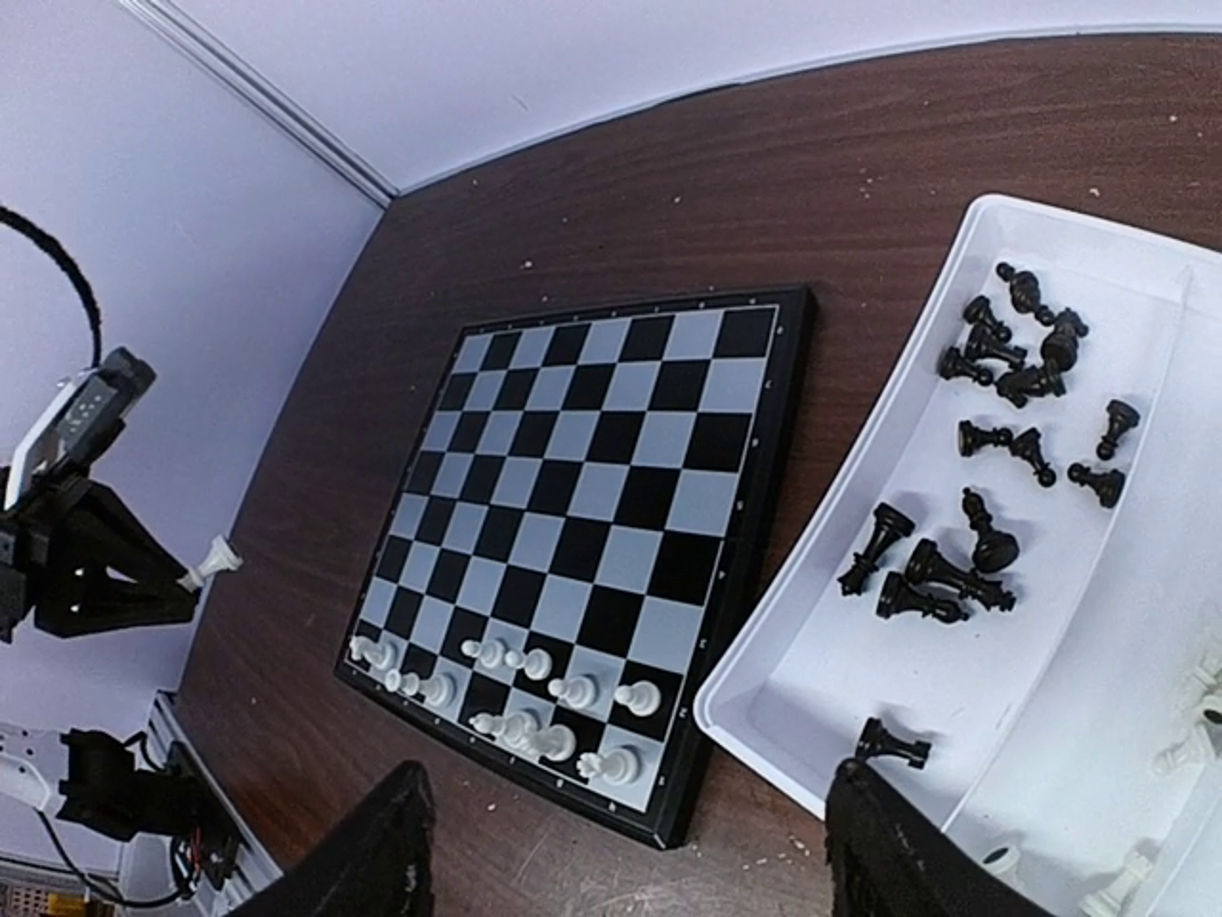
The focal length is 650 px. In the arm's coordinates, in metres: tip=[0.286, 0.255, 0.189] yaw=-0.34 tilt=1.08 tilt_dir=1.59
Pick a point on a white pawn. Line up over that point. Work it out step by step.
White pawn: pixel (642, 698)
Where the gripper would land: (879, 788)
Offset right in the picture ≈ -0.094 m
Offset up in the picture ≈ 0.050 m
Picture right, in the arm's axes = (cos(yaw), sin(yaw)) = (cos(-0.34), sin(-0.34)) = (0.943, -0.333)
Picture up, in the arm's axes = (-sin(yaw), cos(yaw)) = (0.333, 0.943)
Move = offset right · picture right + offset up · picture up = -0.094 · (0.943, -0.333) + 0.050 · (0.333, 0.943) = (-0.072, 0.078) m
Goal = tip + move = (0.286, 0.255) + (-0.072, 0.078) = (0.214, 0.333) m
Length of the move = √((-0.072)² + 0.078²) = 0.106 m
Lined up to begin with (within 0.02 m)? 0.106 ≥ 0.02, so no
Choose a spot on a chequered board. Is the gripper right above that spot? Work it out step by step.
Chequered board: pixel (579, 516)
Where the gripper would land: (879, 788)
Offset right in the picture ≈ -0.133 m
Offset up in the picture ≈ 0.150 m
Picture right, in the arm's axes = (cos(yaw), sin(yaw)) = (cos(-0.34), sin(-0.34)) = (0.943, -0.333)
Picture up, in the arm's axes = (-sin(yaw), cos(yaw)) = (0.333, 0.943)
Move = offset right · picture right + offset up · picture up = -0.133 · (0.943, -0.333) + 0.150 · (0.333, 0.943) = (-0.075, 0.186) m
Goal = tip + move = (0.286, 0.255) + (-0.075, 0.186) = (0.211, 0.441) m
Length of the move = √((-0.075)² + 0.186²) = 0.201 m
Lined up (within 0.02 m)? 0.201 ≥ 0.02, so no
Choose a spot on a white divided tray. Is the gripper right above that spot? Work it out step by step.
White divided tray: pixel (1041, 702)
Where the gripper would land: (879, 788)
Offset right in the picture ≈ 0.067 m
Offset up in the picture ≈ 0.021 m
Picture right, in the arm's axes = (cos(yaw), sin(yaw)) = (cos(-0.34), sin(-0.34)) = (0.943, -0.333)
Picture up, in the arm's axes = (-sin(yaw), cos(yaw)) = (0.333, 0.943)
Move = offset right · picture right + offset up · picture up = 0.067 · (0.943, -0.333) + 0.021 · (0.333, 0.943) = (0.070, -0.003) m
Goal = tip + move = (0.286, 0.255) + (0.070, -0.003) = (0.356, 0.252) m
Length of the move = √(0.070² + (-0.003)²) = 0.070 m
Lined up (within 0.02 m)? 0.070 ≥ 0.02, so no
